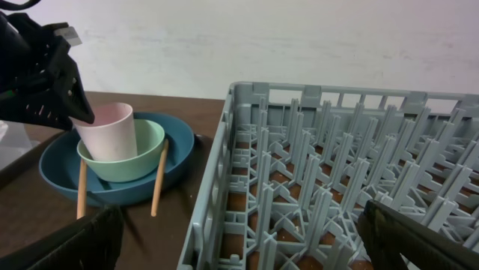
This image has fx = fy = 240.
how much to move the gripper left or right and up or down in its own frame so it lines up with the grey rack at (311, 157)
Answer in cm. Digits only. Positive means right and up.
(8.1, -6.3)

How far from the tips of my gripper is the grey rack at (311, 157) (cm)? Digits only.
19.1

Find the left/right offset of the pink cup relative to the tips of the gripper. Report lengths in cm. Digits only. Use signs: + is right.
-16.4

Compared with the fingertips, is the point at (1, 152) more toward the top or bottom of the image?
top

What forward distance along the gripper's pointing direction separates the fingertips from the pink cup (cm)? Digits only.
20.3

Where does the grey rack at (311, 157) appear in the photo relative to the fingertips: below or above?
above

